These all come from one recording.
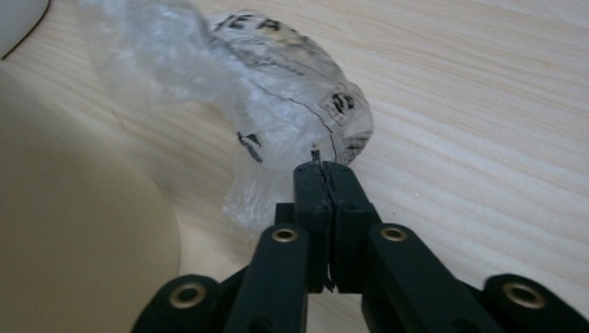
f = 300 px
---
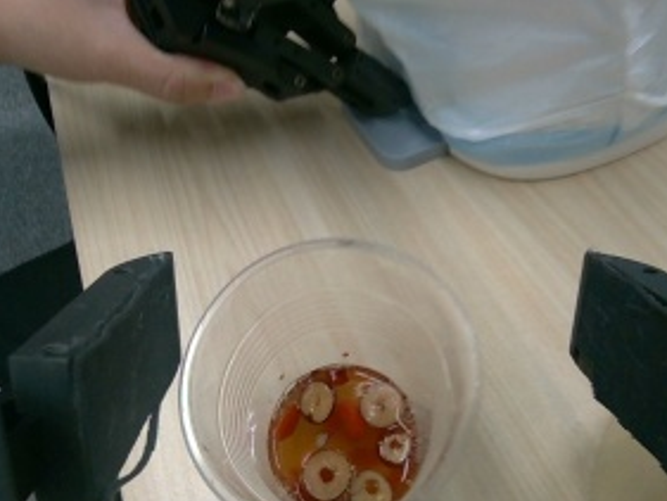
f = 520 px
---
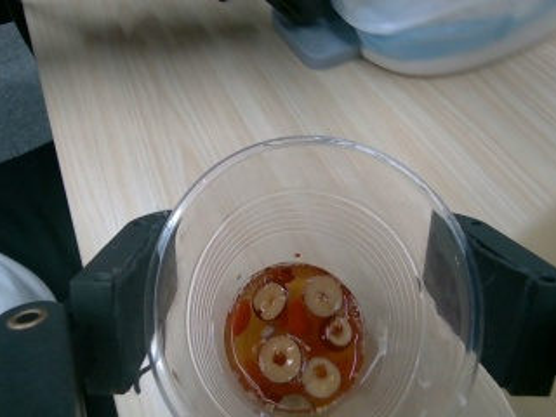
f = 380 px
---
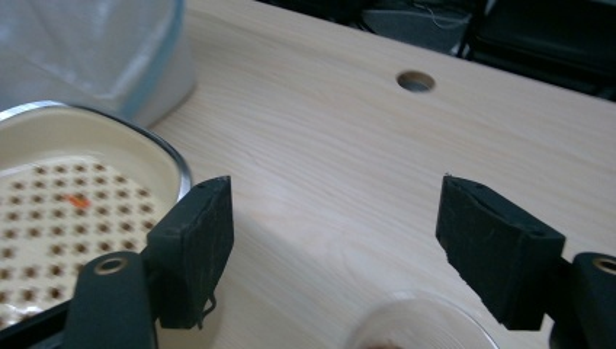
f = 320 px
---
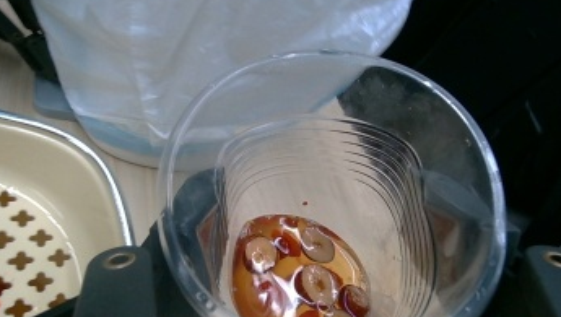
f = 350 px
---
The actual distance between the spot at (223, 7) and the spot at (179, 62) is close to 4.5 cm.
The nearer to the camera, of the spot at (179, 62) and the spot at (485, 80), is the spot at (179, 62).
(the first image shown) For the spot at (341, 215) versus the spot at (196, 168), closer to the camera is the spot at (341, 215).
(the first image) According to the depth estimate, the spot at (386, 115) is 17.0 cm from the camera.
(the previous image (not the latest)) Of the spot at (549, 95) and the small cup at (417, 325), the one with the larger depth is the spot at (549, 95).
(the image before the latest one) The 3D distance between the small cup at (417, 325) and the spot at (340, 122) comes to 21.7 cm.
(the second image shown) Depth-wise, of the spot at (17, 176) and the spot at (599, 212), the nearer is the spot at (599, 212).
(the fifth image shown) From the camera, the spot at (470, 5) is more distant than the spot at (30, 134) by 103.2 cm.
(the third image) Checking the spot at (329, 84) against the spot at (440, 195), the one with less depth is the spot at (440, 195).
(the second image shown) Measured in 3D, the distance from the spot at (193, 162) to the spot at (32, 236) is 94.3 cm.
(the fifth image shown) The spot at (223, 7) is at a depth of 20.1 cm.
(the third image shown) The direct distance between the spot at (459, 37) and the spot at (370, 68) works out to 5.6 cm.
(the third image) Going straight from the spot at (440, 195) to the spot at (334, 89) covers 9.2 cm.
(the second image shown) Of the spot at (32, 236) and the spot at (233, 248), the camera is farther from the spot at (32, 236).
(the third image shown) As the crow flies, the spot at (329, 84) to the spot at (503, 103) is 10.5 cm.
